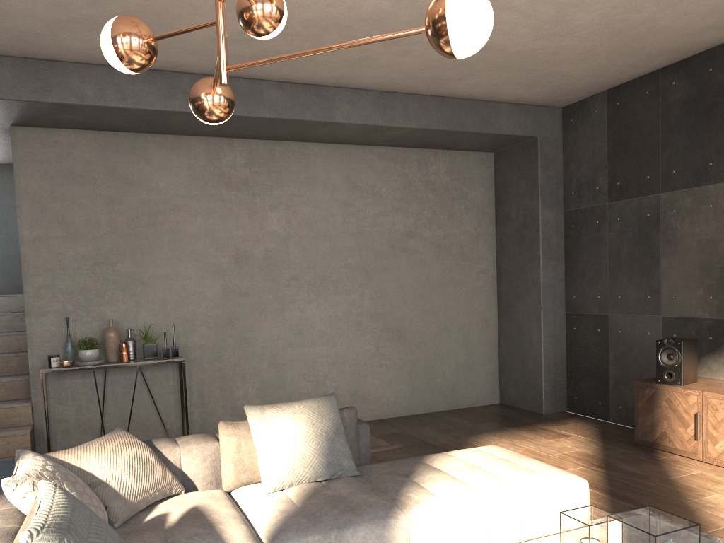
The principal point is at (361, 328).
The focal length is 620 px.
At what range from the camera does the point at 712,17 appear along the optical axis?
4.13 m

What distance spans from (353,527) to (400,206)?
4220 mm

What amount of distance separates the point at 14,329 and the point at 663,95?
6.19 metres

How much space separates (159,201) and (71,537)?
4200 millimetres

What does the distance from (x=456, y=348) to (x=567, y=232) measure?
5.35ft

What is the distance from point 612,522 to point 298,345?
4.21 metres

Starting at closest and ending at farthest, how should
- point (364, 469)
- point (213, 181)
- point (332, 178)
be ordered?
point (364, 469) → point (213, 181) → point (332, 178)

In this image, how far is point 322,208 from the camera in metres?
6.04

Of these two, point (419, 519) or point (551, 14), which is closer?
point (419, 519)

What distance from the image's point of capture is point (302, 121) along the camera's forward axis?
5183 millimetres

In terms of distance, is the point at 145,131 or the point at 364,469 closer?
the point at 364,469

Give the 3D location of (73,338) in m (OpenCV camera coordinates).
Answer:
(-2.42, 0.08, 5.23)

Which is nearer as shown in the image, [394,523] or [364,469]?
[394,523]

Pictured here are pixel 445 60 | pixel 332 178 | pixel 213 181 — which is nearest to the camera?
pixel 445 60

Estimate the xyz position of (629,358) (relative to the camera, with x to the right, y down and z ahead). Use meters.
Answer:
(2.40, 0.27, 5.61)

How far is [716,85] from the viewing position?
4672mm

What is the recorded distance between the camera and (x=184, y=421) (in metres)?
5.49

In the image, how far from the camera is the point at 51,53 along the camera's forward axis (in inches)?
169

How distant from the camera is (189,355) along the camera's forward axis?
5.61m

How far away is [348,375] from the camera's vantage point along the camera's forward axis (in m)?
6.23

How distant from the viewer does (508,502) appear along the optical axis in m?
3.04

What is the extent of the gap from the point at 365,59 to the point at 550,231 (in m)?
2.63

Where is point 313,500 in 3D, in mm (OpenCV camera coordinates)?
(-228, 810, 2939)
